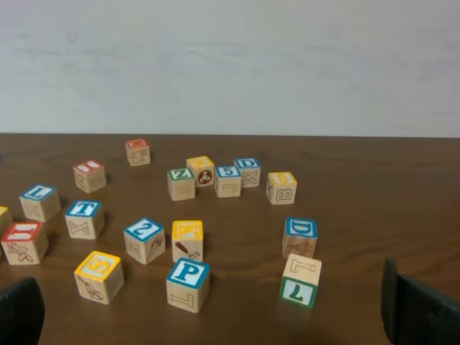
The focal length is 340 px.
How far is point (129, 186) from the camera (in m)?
0.469
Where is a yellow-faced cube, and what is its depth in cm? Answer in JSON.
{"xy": [280, 186], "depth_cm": 42.5}
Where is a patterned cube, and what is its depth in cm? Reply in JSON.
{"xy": [143, 234], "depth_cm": 33.3}
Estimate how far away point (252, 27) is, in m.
0.539
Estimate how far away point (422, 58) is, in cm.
56.8
